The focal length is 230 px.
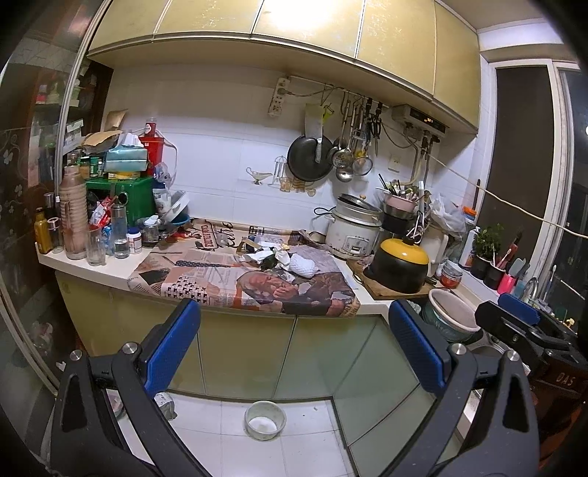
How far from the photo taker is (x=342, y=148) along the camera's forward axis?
1.028 metres

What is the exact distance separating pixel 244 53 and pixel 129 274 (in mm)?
969

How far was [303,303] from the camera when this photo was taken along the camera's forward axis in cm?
69.9

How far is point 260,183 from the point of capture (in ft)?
3.660

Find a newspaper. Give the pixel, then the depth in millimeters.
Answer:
(228, 278), 739 millimeters

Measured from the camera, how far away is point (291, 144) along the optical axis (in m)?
1.008

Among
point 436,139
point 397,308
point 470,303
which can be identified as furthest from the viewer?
point 436,139

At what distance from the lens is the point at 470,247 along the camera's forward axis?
0.945 metres

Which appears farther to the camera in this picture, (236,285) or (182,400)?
(182,400)

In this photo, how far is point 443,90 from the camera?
2.408ft

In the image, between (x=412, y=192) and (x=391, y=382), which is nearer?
(x=391, y=382)

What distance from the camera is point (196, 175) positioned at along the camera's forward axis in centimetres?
103.9

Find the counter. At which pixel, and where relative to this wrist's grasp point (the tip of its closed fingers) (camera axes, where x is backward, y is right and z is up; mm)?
(110, 265), offset (-466, -649, -66)

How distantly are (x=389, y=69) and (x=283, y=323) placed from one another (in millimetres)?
1080

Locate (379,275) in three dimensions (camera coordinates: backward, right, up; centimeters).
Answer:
(-87.8, 34.6, -15.7)

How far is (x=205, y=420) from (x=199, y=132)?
1.446 m

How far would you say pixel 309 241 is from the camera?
1.223 metres

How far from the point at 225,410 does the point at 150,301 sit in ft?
2.471

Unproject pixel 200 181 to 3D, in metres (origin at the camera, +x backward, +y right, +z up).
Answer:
(-1.054, -0.478, 0.284)
